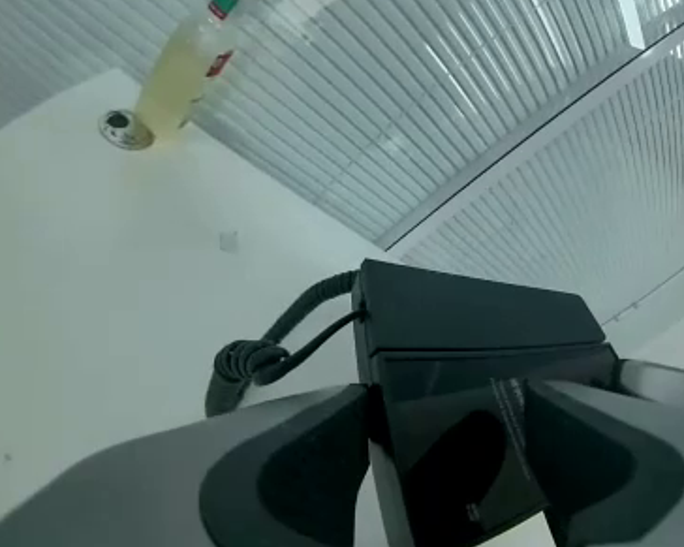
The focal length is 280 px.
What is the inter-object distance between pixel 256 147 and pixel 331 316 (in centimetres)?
27.9

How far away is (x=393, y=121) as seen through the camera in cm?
38.9

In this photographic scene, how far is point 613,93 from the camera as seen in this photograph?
0.260 meters

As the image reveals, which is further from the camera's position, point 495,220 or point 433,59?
point 495,220

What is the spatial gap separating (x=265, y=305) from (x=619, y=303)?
50.15 inches

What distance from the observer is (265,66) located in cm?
33.9

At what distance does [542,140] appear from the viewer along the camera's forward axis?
1.130ft

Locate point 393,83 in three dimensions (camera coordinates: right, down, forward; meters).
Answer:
(0.057, -0.266, 0.347)

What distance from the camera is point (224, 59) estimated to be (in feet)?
0.861

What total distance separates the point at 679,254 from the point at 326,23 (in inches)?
52.59

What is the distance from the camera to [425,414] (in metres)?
0.098

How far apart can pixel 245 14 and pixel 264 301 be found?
346 mm

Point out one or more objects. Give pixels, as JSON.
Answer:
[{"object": "phone", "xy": [468, 410]}, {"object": "bottle", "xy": [190, 72]}]

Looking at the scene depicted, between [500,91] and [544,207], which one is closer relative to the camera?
[500,91]

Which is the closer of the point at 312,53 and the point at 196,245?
the point at 196,245

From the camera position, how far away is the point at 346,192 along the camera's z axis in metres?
0.487

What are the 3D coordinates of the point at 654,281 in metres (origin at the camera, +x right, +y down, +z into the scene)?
(1.232, 0.064, 0.690)

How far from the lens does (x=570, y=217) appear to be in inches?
19.53
